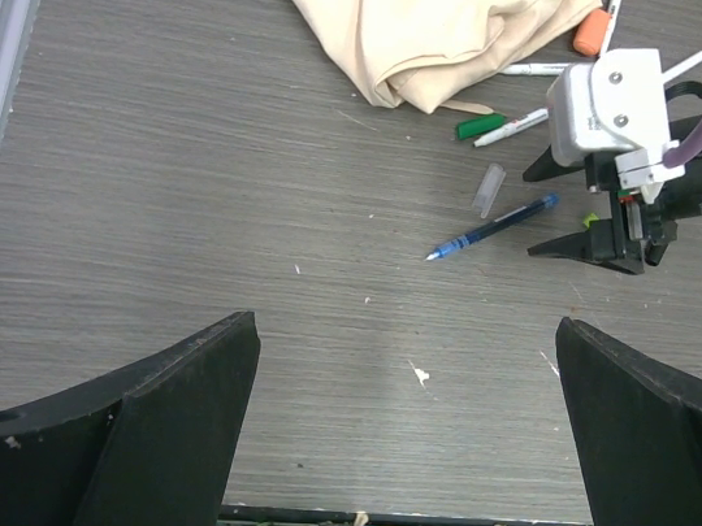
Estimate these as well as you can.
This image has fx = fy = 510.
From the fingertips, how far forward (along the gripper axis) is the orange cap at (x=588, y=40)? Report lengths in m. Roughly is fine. The fingertips would come level with the orange cap at (x=588, y=40) after a forward move of 0.35 m.
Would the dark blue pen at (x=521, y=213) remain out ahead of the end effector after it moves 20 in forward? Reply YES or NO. NO.
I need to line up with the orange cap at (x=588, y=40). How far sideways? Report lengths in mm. The horizontal offset in the image from the tool tip to the orange cap at (x=588, y=40) is 152 mm right.
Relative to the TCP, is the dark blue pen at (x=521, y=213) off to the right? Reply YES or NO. YES.
